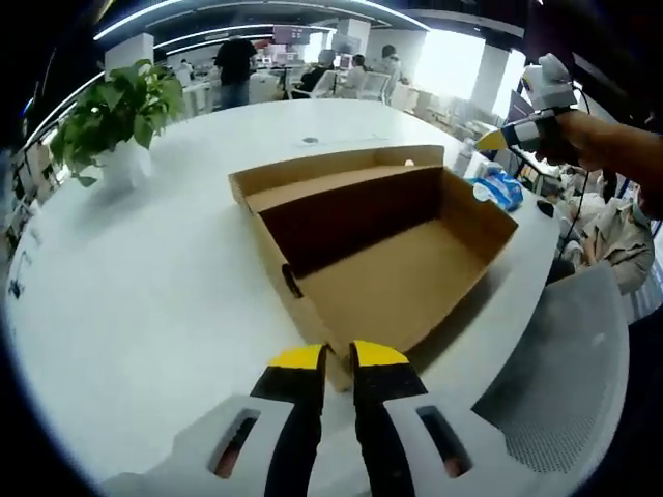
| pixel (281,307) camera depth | 0.220 m |
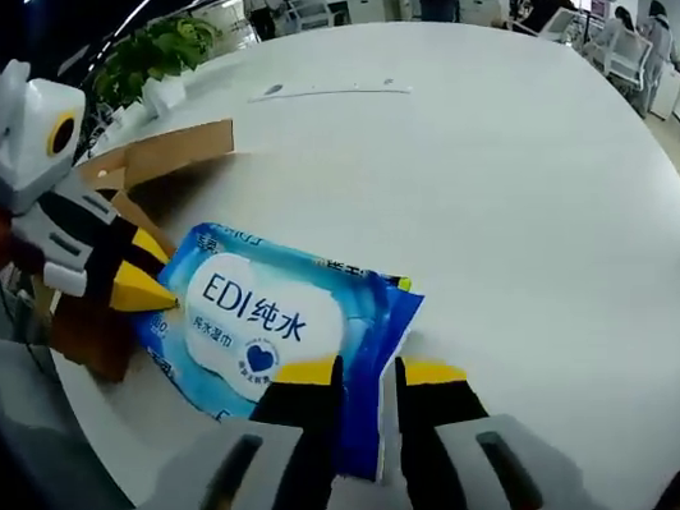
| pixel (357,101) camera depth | 0.318 m |
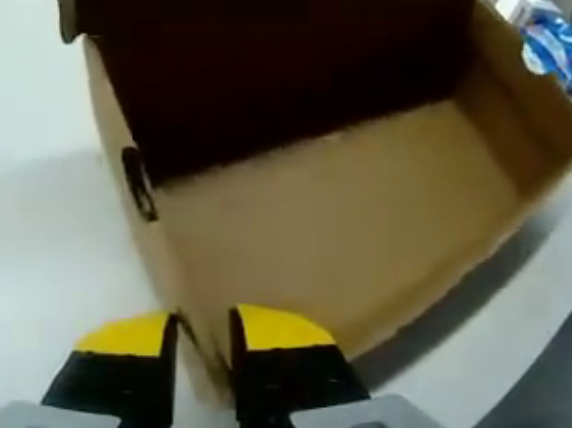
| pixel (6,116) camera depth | 0.211 m |
